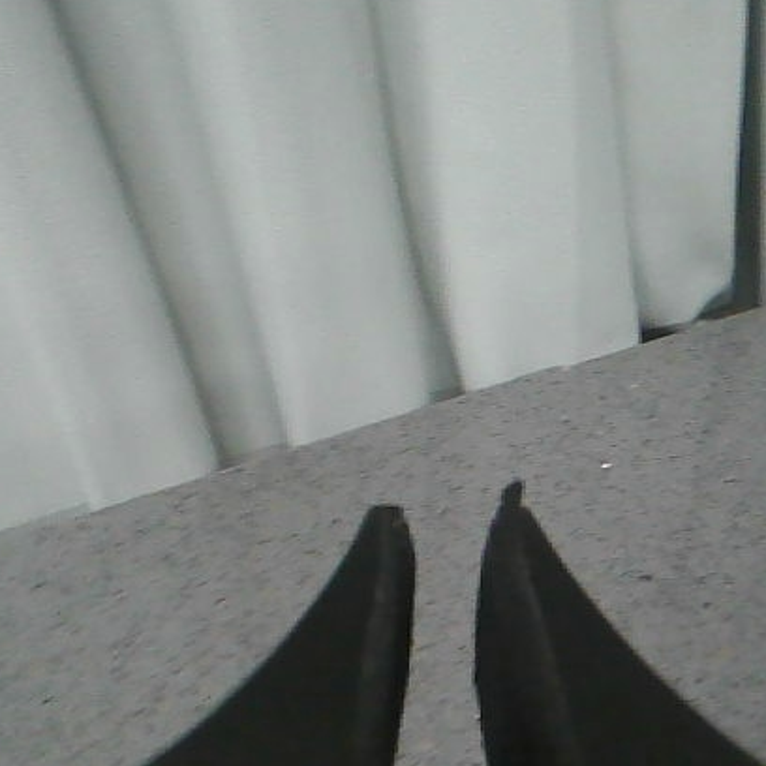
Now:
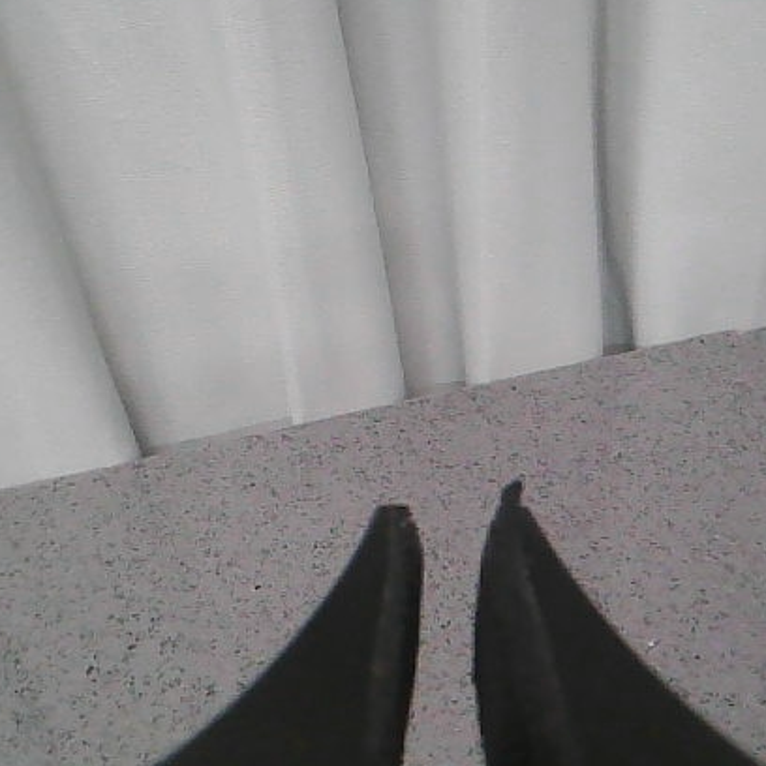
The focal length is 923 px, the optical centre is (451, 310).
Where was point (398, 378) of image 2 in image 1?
[208, 448]
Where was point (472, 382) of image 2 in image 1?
[293, 444]
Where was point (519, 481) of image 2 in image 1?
[340, 550]
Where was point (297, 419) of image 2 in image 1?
[96, 504]
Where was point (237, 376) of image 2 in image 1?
[23, 462]
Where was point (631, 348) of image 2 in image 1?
[458, 393]
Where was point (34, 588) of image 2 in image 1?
out of view
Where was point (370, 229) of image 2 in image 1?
[155, 292]
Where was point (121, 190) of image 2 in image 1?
out of view
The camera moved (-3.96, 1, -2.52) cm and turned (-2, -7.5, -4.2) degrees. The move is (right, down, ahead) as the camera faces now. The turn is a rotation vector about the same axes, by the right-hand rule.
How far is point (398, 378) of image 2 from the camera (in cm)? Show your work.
In image 1: (208, 448)
Lens distortion: small
Without the rotation = (208, 448) rotated by (2, 7.5, 4.2) degrees = (326, 399)
Disparity in x = 326 − 398 = -72 px
Pixels from centre = 326 − 451 = -125 px
Depth = (focal length × move right − pixels from centre × move ahead) ÷ disparity = (923 × (-3.96) − (-125) × (-2.52)) ÷ (-72) = (-3655.08 − 315) ÷ (-72) = -3970.08 ÷ (-72) = 55.1 cm
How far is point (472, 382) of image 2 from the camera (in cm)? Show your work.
In image 1: (293, 444)
Lens distortion: small
Without the rotation = (293, 444) rotated by (2, 7.5, 4.2) degrees = (408, 402)
Disparity in x = 408 − 472 = -64 px
Pixels from centre = 408 − 451 = -43 px
Depth = (focal length × move right − pixels from centre × move ahead) ÷ disparity = (923 × (-3.96) − (-43) × (-2.52)) ÷ (-64) = (-3655.08 − 108.36) ÷ (-64) = -3763.44 ÷ (-64) = 58.8 cm
